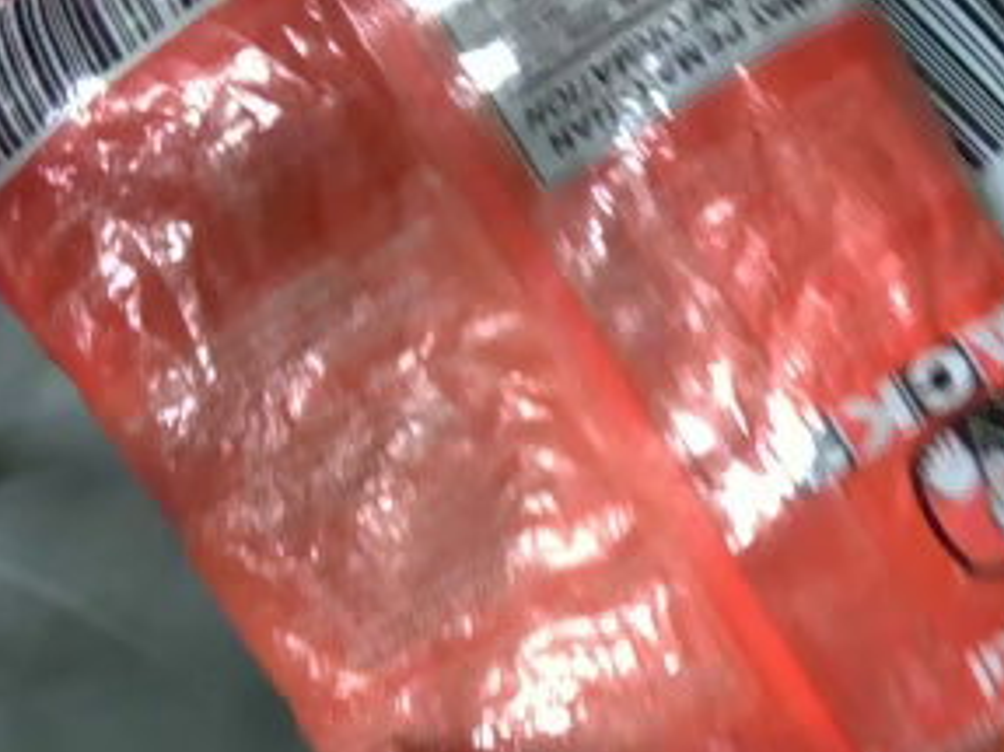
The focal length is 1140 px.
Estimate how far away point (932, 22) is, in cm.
13.4
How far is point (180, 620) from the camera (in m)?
0.16
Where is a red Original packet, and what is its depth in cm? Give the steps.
Pixel: (425, 159)
Edge pixels: (227, 611), (939, 133)
Size in the image = sqrt((939 - 227)^2 + (611 - 133)^2) = 858 px
True size ≈ 8.9 cm
Distance from the camera = focal length * true size / size in the image = 1140 * 8.9 / 858 = 11.8 cm
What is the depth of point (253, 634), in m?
0.12
